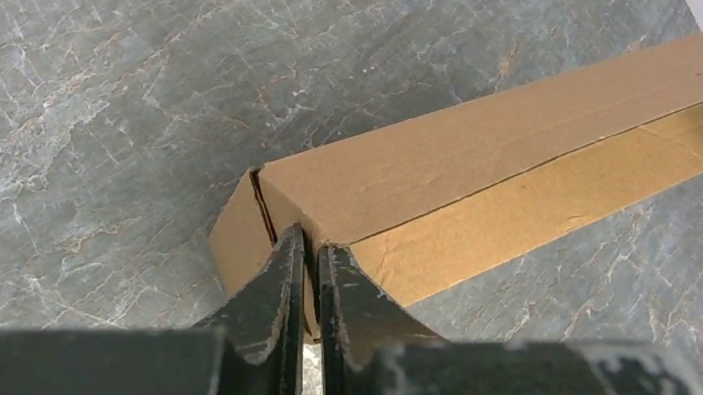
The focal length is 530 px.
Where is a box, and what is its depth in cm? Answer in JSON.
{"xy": [435, 198], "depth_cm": 17.2}
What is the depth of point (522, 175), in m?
0.188
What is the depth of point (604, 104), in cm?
22.6
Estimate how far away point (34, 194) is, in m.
0.310
